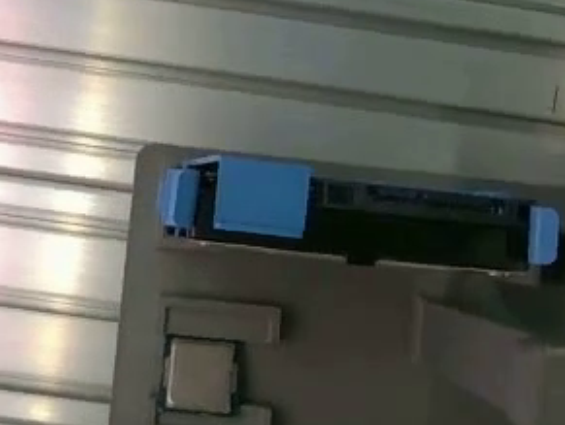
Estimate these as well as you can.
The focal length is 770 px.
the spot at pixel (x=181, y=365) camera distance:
359 millimetres
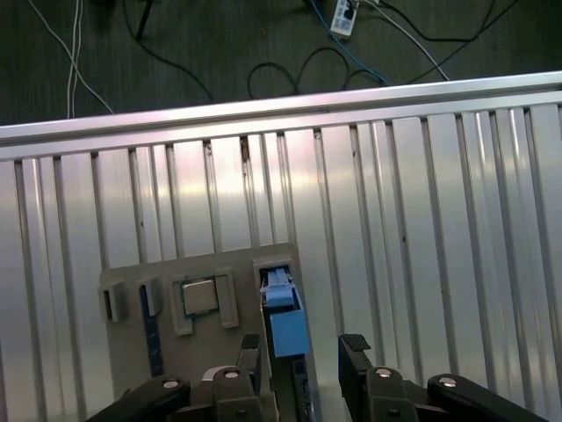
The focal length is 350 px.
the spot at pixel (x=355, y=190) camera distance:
379 millimetres
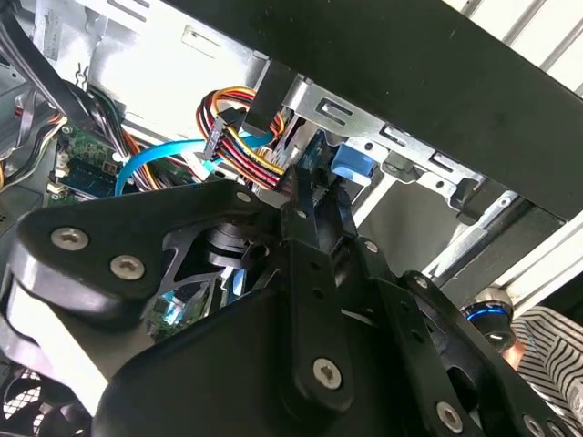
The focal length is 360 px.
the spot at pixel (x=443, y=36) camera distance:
102 millimetres
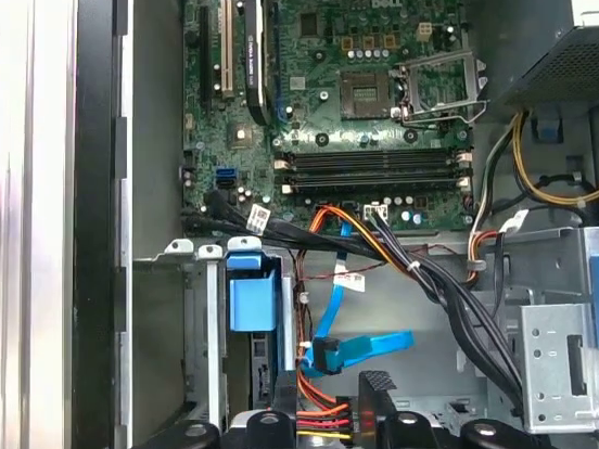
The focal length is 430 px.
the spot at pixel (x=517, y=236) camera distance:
271 millimetres
